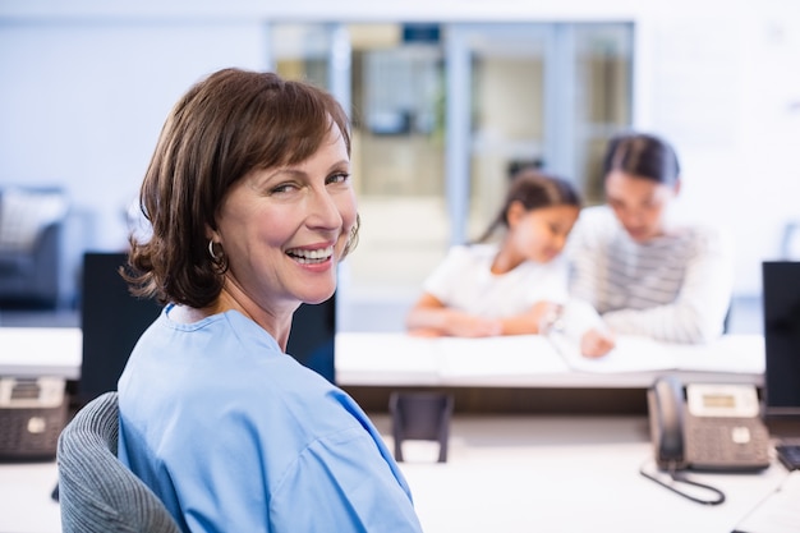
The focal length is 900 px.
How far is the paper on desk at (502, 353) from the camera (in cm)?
200.4
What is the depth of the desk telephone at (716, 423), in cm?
176.0
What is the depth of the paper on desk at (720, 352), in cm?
204.9
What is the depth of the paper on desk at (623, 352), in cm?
196.1
